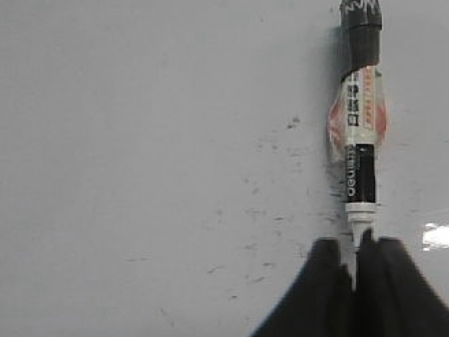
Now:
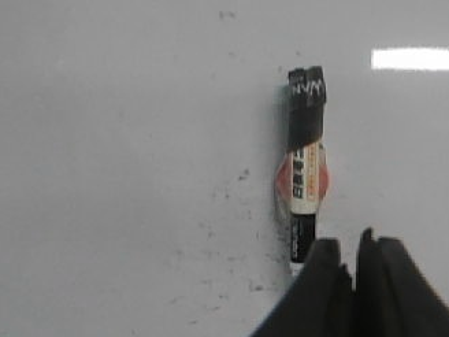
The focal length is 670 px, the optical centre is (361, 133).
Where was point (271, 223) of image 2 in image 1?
[324, 177]
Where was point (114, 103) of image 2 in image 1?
[156, 52]
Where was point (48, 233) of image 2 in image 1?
[75, 193]
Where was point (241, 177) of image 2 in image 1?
[290, 125]
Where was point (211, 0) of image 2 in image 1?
out of view
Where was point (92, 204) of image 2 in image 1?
[126, 160]
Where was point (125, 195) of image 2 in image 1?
[162, 148]
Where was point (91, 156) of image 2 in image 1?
[128, 108]
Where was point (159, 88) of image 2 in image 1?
[204, 35]
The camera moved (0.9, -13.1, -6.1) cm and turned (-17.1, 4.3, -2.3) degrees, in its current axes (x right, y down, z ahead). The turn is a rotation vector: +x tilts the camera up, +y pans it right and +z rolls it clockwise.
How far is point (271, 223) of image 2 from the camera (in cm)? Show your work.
Same point in image 1: (324, 177)
Lens distortion: small
Corrected for the turn = (324, 177) rotated by (17.1, -4.3, 2.3) degrees = (274, -29)
Shift in y = -29 − 223 = -252 px
Pixels from centre = -29 − 133 = -162 px
Depth = (focal length × move down − pixels from centre × move ahead) ÷ shift = (670 × (-13.1) − (-162) × (-6.1)) ÷ (-252) = (-8777 − 988.2) ÷ (-252) = -9765.2 ÷ (-252) = 38.8 cm
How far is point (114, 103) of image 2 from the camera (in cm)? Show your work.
Same point in image 1: (156, 52)
Lens distortion: small
Corrected for the turn = (156, 52) rotated by (17.1, -4.3, 2.3) degrees = (86, -182)
Shift in y = -182 − 103 = -285 px
Pixels from centre = -182 − 133 = -315 px
Depth = (focal length × move down − pixels from centre × move ahead) ÷ shift = (670 × (-13.1) − (-315) × (-6.1)) ÷ (-285) = (-8777 − 1921.5) ÷ (-285) = -10698.5 ÷ (-285) = 37.5 cm
